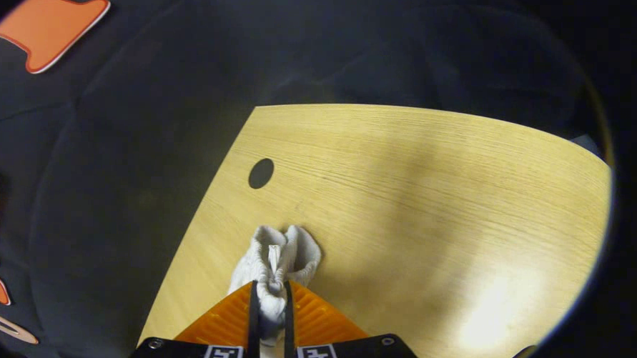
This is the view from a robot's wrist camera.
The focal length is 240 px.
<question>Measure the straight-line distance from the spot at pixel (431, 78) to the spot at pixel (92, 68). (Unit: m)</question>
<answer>0.716m</answer>
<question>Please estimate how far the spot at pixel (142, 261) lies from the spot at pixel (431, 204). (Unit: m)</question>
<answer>0.503m</answer>
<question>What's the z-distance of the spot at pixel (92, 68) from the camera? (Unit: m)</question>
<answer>0.173m</answer>
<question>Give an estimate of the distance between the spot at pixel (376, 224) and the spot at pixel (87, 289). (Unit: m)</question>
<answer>0.562m</answer>
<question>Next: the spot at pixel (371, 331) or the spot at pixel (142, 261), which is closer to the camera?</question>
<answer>the spot at pixel (371, 331)</answer>
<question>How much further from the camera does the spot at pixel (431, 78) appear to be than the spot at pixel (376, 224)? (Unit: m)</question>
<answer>0.301m</answer>
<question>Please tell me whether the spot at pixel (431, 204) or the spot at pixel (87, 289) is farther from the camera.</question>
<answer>the spot at pixel (87, 289)</answer>
